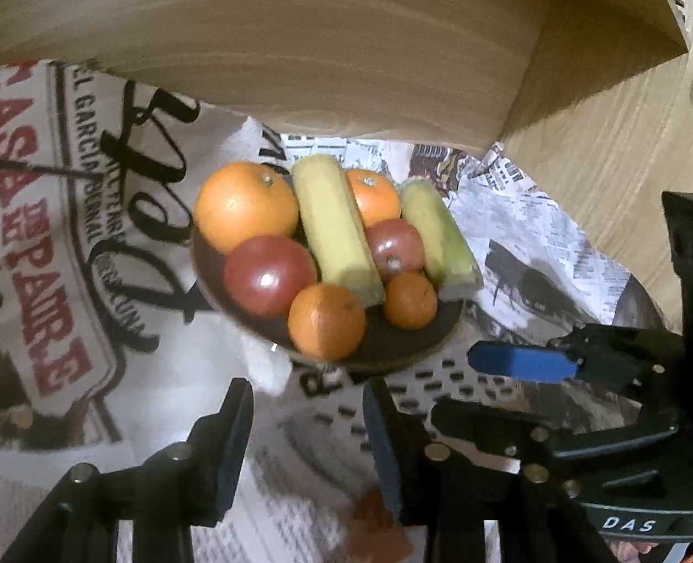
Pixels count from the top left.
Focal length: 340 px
Need the closer of the surface at <303, 455> and the surface at <488, 207> to the camera. -> The surface at <303, 455>.
How far would I have to move to get from the surface at <215, 298> to the surface at <17, 287> in a straight line? -> About 14.9 centimeters.
The surface at <215, 298> nearer to the lens than the surface at <577, 458>? Reply YES or NO. -> NO.
What's the camera depth reading for the surface at <47, 337>? -> About 13.8 centimeters.
How far are the surface at <47, 337> and the surface at <303, 455> from each other? -> About 16.3 centimeters.
I need to know: is the surface at <17, 287> over 7 centimeters from the camera? Reply YES or NO. -> YES.
